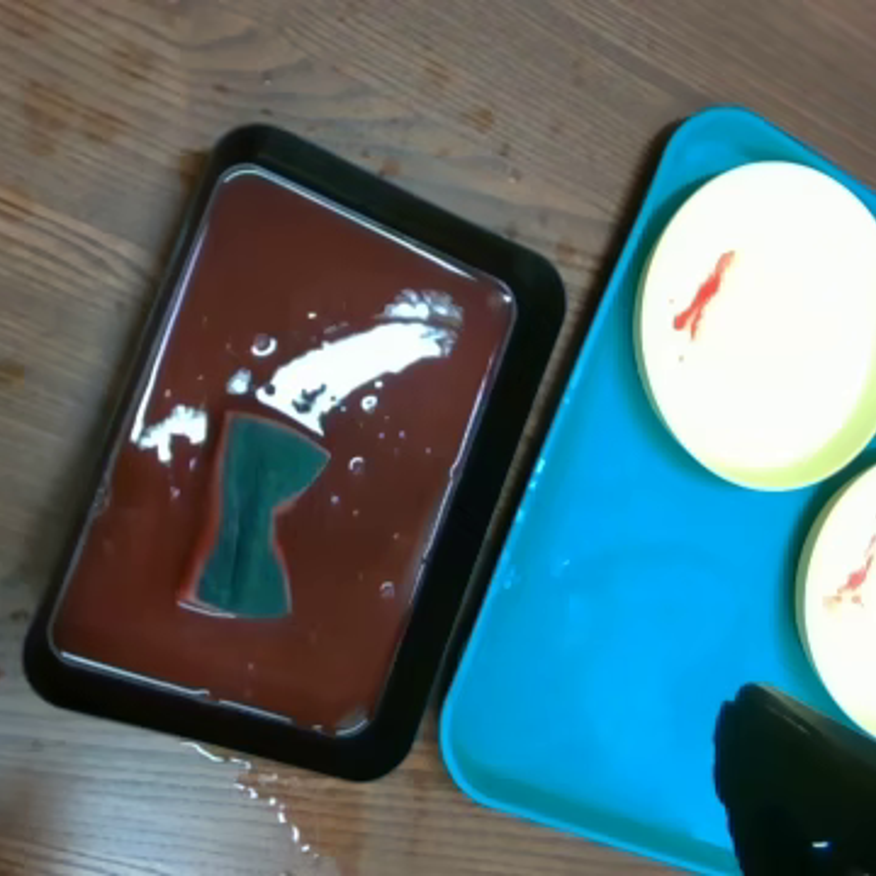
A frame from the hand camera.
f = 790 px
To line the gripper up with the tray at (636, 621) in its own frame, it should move 171 millimeters right and 222 millimeters down.
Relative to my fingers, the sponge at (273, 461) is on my left.
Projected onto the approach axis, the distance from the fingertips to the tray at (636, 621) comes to 292 millimeters.
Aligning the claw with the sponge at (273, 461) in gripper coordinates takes 32 millimeters left and 109 millimeters down.
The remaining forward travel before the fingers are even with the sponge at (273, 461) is 276 millimeters.
